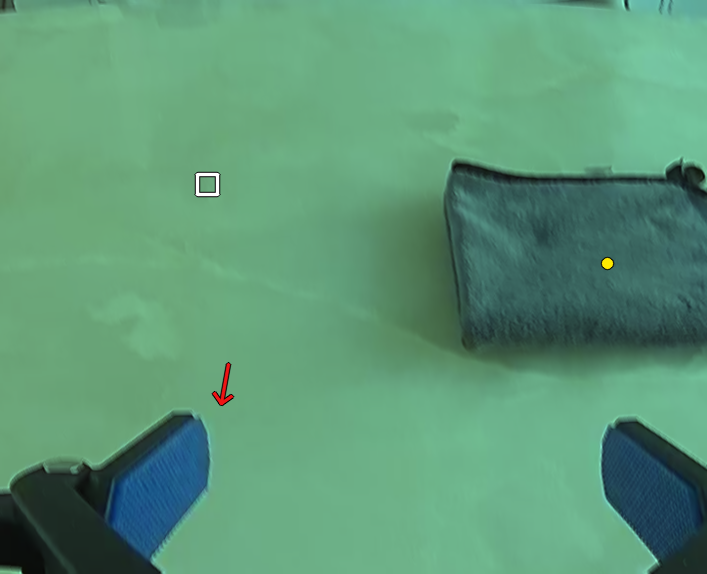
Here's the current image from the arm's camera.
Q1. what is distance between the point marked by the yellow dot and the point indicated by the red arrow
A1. approx. 23.7 cm

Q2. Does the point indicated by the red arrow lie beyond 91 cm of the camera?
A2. no

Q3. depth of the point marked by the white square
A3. approx. 51.0 cm

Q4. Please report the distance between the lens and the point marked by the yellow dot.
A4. approx. 41.9 cm

